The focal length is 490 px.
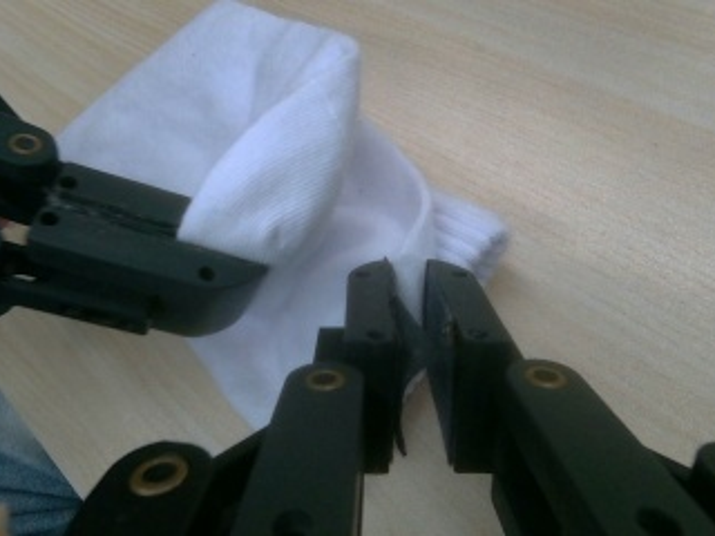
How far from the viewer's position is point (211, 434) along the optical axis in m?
0.152

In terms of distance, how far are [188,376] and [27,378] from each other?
0.253 feet

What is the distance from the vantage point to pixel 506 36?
0.137 metres

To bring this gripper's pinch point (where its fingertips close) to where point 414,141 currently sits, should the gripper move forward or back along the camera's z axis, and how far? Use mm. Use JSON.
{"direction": "forward", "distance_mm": 30}

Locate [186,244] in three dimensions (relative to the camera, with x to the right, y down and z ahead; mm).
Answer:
(-36, -5, 102)

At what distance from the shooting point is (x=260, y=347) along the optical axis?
118mm

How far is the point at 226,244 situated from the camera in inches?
3.85

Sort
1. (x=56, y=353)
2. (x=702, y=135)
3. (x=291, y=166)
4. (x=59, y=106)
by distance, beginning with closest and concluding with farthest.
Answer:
(x=291, y=166)
(x=702, y=135)
(x=56, y=353)
(x=59, y=106)

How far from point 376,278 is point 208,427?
0.094 meters

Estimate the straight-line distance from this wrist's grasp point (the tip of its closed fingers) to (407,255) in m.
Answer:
0.018

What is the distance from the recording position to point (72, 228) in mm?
88

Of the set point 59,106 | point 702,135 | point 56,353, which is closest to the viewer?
point 702,135

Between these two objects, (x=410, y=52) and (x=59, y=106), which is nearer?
(x=410, y=52)

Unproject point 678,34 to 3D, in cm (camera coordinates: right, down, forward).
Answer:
(8.0, -5.8, 12.0)

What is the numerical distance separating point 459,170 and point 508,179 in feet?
0.045

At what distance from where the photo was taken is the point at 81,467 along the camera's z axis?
0.169 meters

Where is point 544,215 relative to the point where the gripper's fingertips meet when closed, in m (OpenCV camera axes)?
(0.038, -0.020, 0.013)

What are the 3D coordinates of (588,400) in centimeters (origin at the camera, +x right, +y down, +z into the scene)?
(2.9, 1.7, 6.0)

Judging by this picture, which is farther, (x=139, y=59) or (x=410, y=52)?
(x=139, y=59)

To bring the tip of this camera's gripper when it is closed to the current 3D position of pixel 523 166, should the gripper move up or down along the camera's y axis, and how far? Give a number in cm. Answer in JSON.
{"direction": "up", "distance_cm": 3.4}

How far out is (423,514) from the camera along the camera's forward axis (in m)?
0.124

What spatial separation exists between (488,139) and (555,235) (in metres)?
0.033

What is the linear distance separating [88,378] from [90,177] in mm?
105

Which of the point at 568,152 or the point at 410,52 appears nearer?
the point at 568,152

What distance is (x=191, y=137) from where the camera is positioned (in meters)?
0.140

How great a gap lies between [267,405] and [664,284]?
9.8cm

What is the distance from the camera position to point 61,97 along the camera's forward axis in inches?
8.20
